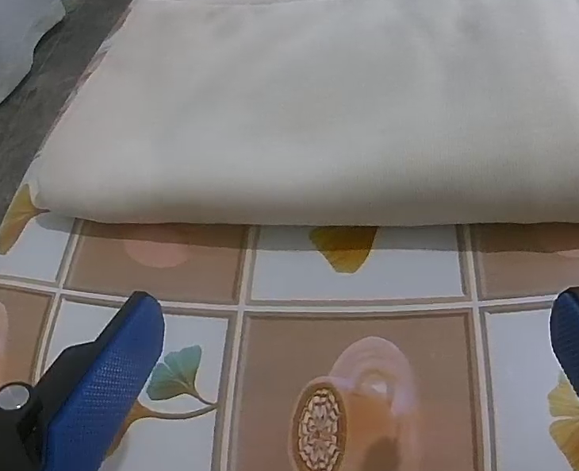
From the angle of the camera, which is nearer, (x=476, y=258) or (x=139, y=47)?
(x=476, y=258)

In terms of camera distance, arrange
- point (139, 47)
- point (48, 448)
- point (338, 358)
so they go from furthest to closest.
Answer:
point (139, 47), point (338, 358), point (48, 448)

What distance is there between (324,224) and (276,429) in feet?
0.304

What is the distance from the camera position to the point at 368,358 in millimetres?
193

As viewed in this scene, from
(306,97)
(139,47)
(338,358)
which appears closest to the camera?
(338,358)

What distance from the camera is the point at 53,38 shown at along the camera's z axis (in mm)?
1306

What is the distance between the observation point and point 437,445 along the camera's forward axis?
0.556ft

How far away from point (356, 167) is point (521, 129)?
0.242 feet

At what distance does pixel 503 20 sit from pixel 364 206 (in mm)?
124

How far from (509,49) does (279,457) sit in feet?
0.691

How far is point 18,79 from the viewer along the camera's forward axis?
1184 millimetres

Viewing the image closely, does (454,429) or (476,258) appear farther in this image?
(476,258)

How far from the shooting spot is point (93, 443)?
8.1 cm

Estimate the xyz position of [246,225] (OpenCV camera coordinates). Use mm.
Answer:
(-21, -4, 239)

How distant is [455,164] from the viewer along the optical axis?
0.191 m

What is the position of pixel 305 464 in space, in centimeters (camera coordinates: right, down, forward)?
(0.4, 8.9, 17.6)

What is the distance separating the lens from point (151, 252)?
23.9cm

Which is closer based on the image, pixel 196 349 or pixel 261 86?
pixel 196 349

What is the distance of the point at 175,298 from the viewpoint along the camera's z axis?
22.3cm

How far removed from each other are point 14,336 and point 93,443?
0.594ft

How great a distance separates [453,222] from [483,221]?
0.53 inches

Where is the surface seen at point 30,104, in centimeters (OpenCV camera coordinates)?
(-70.7, -31.9, 114.7)

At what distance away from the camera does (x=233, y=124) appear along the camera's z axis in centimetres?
23.9
